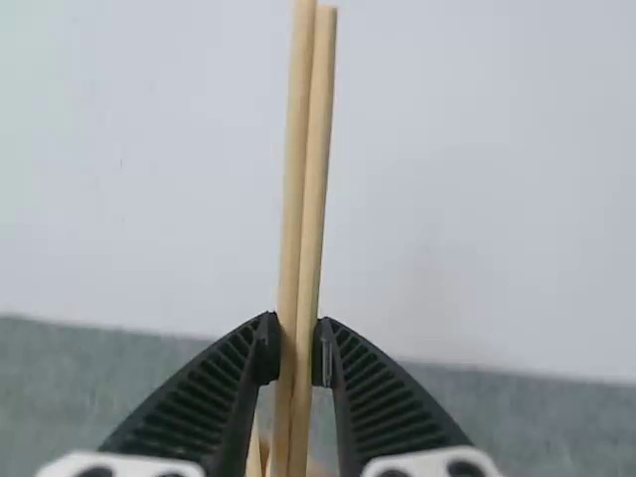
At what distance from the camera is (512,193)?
0.371m

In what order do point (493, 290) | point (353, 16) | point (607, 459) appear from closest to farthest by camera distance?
point (353, 16)
point (607, 459)
point (493, 290)

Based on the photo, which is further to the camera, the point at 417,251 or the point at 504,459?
the point at 417,251

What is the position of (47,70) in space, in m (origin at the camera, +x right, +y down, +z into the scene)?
(-0.212, -0.127, 0.337)

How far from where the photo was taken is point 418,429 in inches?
3.25

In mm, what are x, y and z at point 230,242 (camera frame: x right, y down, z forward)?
(-89, 4, 405)

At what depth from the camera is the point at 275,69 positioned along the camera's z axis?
12.86 inches

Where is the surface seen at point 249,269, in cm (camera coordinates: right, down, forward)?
(-7.4, 2.9, 42.0)

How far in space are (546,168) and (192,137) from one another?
0.282 meters

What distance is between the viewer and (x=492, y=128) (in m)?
0.344

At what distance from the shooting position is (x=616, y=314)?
426mm

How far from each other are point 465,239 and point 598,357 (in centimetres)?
19.2

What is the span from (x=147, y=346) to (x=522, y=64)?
396 mm

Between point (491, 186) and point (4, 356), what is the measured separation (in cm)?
45.0

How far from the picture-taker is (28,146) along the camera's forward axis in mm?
369

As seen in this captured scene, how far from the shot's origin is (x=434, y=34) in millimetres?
313

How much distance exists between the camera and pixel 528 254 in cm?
40.0

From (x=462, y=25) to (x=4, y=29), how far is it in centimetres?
33.0

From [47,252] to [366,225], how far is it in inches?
11.65

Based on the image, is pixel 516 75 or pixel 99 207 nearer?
pixel 516 75

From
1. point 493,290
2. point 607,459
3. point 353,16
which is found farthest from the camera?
point 493,290

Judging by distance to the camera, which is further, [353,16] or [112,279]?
[112,279]

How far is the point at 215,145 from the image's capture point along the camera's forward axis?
35.9 centimetres
